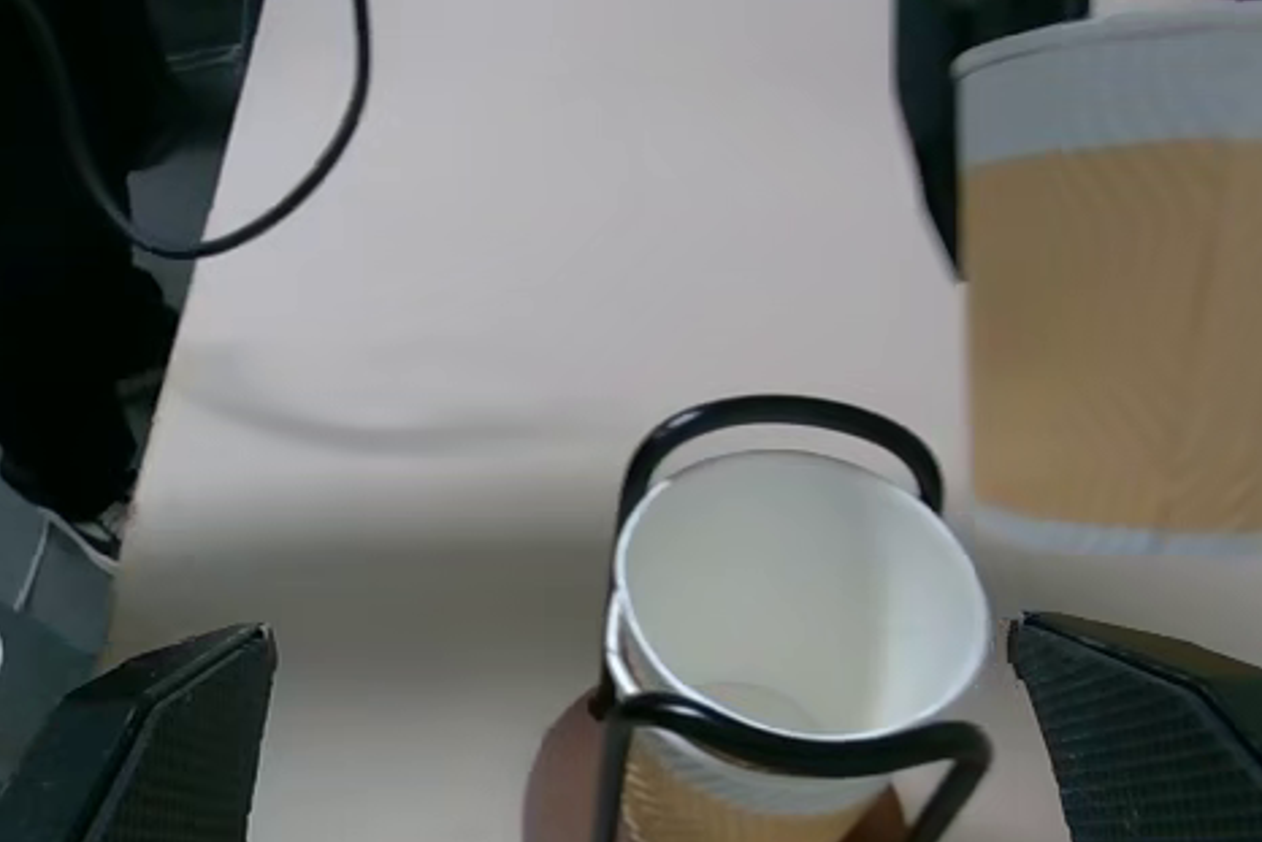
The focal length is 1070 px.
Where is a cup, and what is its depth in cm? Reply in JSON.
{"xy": [1176, 171], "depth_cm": 17.1}
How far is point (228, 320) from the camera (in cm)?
45.0
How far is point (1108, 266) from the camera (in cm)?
18.3
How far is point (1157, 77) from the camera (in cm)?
16.8
